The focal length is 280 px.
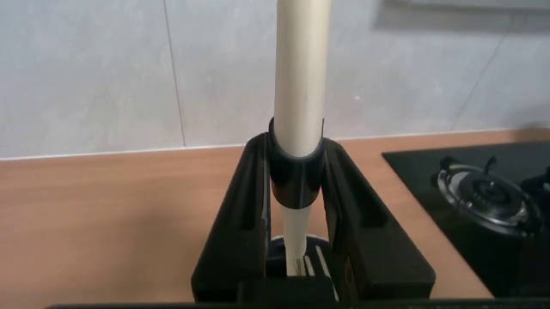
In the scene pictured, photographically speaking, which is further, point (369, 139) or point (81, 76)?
point (369, 139)

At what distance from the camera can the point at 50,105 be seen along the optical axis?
0.559 meters

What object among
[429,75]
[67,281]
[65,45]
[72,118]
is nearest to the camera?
[67,281]

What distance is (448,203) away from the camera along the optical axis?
1.991 ft

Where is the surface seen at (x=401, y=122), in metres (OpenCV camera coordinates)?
(0.357, -0.095, 0.785)

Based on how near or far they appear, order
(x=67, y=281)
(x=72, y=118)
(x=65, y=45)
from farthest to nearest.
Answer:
(x=72, y=118), (x=65, y=45), (x=67, y=281)

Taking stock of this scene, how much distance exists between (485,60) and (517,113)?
312 mm

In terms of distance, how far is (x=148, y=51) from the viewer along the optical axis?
1.743 ft

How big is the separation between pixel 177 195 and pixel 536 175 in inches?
35.40

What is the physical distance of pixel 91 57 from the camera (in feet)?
1.700

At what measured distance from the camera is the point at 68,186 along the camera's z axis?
20.85 inches

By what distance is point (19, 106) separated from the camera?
0.549 m

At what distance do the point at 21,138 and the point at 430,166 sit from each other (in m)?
0.939

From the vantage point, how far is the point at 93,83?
1.800ft

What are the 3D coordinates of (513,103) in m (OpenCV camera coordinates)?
(0.728, -0.160, 0.846)

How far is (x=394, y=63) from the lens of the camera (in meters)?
0.654

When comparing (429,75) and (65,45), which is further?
(429,75)

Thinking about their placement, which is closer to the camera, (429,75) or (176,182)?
(176,182)

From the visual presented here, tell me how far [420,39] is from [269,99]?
0.367 metres

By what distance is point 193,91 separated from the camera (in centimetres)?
60.1

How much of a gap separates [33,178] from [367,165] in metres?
0.708

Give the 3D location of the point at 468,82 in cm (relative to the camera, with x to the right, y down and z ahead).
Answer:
(52.2, -19.7, 74.8)

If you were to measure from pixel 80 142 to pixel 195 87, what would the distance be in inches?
11.48
